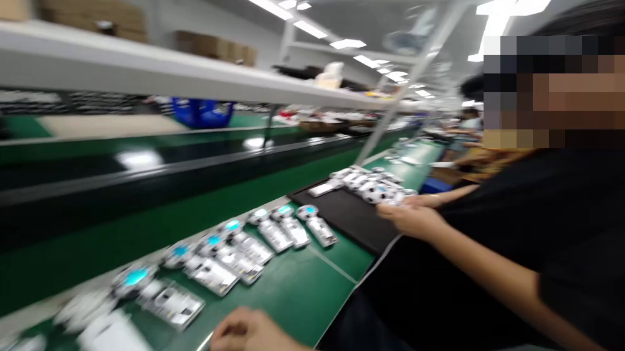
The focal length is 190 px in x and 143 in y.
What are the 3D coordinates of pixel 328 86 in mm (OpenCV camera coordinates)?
(63, -478, 760)

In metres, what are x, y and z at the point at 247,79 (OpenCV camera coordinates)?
(-0.132, -0.258, 0.366)

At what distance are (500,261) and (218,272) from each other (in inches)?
18.93

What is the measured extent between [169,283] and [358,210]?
607mm

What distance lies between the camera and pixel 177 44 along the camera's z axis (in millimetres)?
2273

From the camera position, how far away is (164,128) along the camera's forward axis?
971mm

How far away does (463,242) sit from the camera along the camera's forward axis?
1.131 ft

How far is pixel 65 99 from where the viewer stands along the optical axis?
6.006 feet

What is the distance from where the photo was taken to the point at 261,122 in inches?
55.85

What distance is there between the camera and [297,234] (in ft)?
1.872

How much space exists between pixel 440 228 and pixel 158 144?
53.05 inches

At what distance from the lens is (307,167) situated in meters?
1.357

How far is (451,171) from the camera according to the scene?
81.87 inches

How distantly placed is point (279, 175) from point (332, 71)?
2.321 ft

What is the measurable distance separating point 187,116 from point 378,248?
128.4 cm

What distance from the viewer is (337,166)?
1.587m

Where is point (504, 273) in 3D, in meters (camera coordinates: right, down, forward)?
(0.251, 0.169, 0.287)
